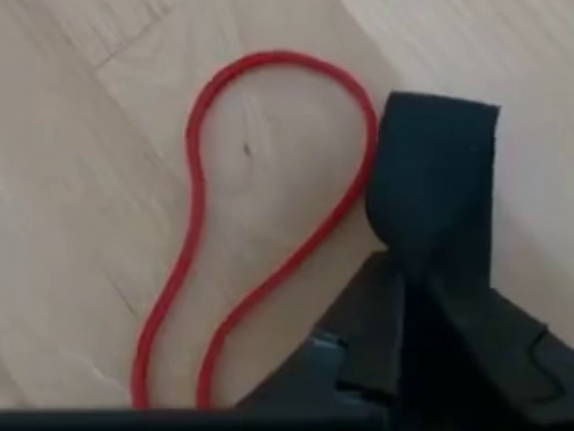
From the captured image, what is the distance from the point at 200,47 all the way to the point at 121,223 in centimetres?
3.8

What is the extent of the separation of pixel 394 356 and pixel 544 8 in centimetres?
8.5

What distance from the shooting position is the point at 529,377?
0.062 m

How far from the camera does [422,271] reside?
0.098m

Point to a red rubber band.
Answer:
[198, 215]

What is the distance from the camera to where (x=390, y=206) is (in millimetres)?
111

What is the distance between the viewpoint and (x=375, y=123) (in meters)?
0.119

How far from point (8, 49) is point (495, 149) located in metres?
0.101

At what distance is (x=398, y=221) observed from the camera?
0.360 ft

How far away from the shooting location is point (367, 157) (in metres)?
0.120

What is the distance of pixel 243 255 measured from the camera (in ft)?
0.405

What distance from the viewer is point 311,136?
0.122 metres

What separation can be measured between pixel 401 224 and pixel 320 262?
20mm

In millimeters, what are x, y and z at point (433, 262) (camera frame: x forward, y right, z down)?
(100, 24, 8)

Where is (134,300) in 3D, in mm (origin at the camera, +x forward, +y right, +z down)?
(126, -29, 16)
